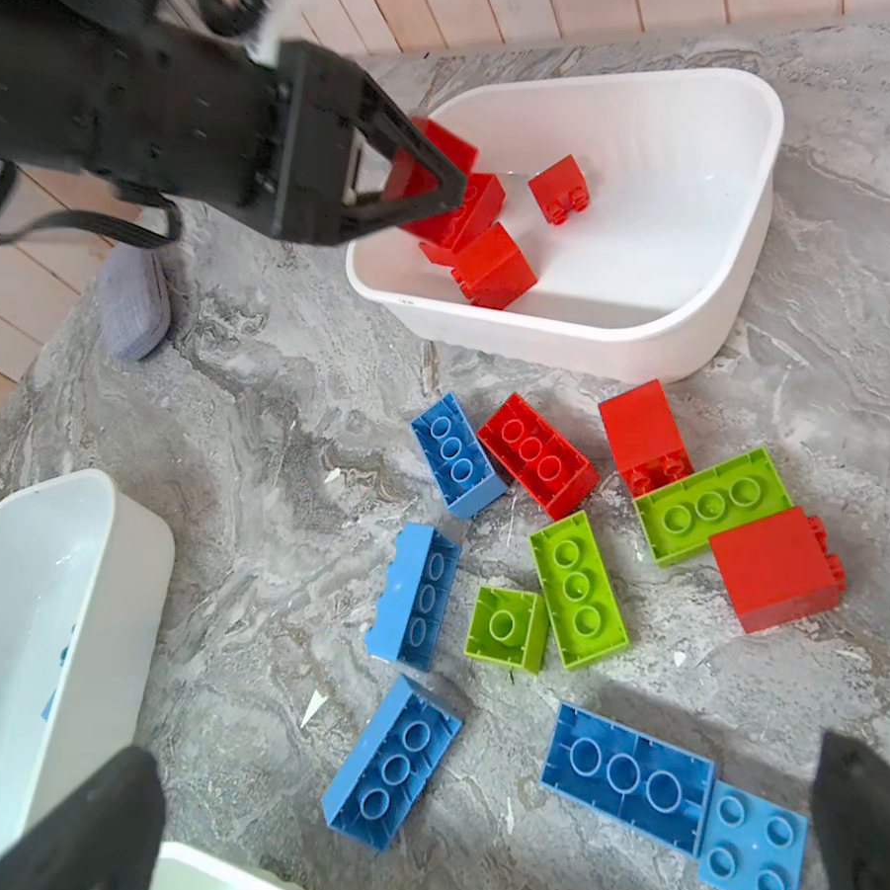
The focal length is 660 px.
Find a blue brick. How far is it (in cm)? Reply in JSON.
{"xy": [387, 770], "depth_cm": 30.4}
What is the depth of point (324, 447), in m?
0.448
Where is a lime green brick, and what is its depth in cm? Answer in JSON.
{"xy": [585, 614], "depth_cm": 30.9}
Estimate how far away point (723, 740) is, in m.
0.268
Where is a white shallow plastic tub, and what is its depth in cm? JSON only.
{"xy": [12, 721], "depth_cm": 46.0}
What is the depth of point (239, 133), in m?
0.242
